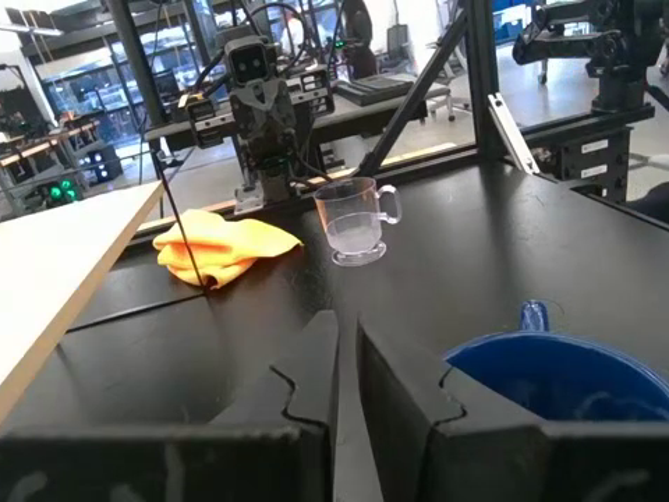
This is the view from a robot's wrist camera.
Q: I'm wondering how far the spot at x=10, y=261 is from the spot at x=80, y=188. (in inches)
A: 188.3 in
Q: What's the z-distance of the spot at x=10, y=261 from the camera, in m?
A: I'd estimate 0.338 m.
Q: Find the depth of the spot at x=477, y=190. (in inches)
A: I'd say 25.8 in.
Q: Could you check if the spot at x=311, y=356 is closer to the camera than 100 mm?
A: yep
